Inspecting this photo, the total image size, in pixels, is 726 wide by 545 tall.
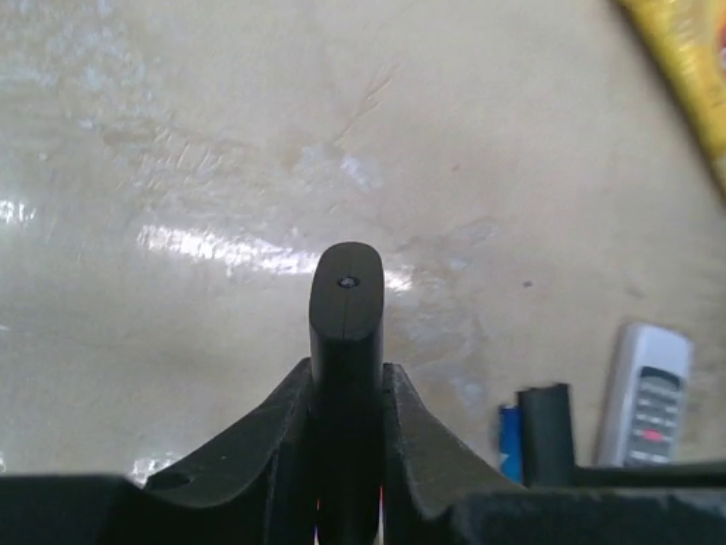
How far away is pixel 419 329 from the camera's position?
28.9cm

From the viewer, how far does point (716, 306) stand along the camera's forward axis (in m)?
0.387

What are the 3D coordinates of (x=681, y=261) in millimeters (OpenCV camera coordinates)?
(223, -7, 373)

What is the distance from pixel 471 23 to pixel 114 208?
21.3 centimetres

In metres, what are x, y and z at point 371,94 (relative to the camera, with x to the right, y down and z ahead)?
(0.004, -0.090, 0.281)

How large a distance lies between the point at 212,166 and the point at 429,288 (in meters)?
0.125

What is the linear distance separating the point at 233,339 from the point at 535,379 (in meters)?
0.178

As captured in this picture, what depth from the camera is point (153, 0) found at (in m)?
0.241

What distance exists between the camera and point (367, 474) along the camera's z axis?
0.361ft

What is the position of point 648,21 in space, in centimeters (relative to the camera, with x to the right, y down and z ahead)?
(17.8, -15.6, 33.6)

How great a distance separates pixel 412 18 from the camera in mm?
292

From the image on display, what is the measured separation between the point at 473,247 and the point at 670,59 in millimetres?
186

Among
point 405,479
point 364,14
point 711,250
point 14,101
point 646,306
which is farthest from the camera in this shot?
point 711,250

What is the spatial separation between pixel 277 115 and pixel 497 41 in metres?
0.142

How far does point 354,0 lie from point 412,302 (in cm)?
15.6

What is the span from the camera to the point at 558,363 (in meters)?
0.326

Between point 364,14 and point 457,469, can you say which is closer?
point 457,469

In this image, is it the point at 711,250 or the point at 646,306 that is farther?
the point at 711,250

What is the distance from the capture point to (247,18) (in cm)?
25.7

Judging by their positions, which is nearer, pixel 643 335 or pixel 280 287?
pixel 280 287

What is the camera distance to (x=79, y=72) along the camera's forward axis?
22.8 centimetres

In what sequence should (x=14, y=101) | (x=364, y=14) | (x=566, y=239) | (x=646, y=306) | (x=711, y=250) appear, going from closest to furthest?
(x=14, y=101)
(x=364, y=14)
(x=566, y=239)
(x=646, y=306)
(x=711, y=250)

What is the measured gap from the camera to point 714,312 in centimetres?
38.6
